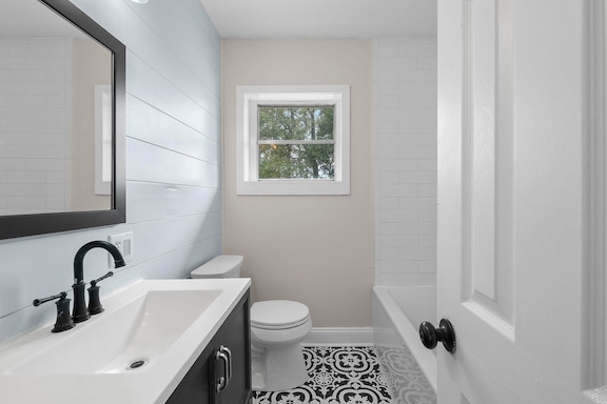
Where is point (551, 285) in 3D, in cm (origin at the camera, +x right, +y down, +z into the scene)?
(34, 12, 40)

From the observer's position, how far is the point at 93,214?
1.02 meters

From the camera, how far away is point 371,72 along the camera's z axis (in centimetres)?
236

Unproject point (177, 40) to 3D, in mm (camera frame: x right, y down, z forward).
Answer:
(-682, -881, 1631)

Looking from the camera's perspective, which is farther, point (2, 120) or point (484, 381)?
point (2, 120)

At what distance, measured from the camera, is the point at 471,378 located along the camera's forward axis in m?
0.60

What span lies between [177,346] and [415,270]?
2028 mm

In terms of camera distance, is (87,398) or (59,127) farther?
(59,127)

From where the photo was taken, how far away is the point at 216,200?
7.47 ft

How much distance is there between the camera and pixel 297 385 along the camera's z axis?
1859mm

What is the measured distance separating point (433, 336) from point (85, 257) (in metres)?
1.09

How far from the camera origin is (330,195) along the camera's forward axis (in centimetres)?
238

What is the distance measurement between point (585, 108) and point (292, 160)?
2.25 metres

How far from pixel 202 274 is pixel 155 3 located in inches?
55.2

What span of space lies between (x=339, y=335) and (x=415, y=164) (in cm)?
149

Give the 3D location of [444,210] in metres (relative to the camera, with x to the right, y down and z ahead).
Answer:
(0.35, 0.02, 0.73)

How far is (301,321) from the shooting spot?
183cm

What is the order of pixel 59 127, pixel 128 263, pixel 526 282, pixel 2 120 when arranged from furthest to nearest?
pixel 128 263
pixel 59 127
pixel 2 120
pixel 526 282

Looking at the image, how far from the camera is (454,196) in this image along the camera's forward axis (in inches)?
26.6

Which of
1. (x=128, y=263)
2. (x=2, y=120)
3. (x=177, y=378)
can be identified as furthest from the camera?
(x=128, y=263)

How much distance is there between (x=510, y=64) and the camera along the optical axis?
1.62 feet

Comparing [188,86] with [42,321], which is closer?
[42,321]

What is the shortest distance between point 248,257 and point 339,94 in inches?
58.9
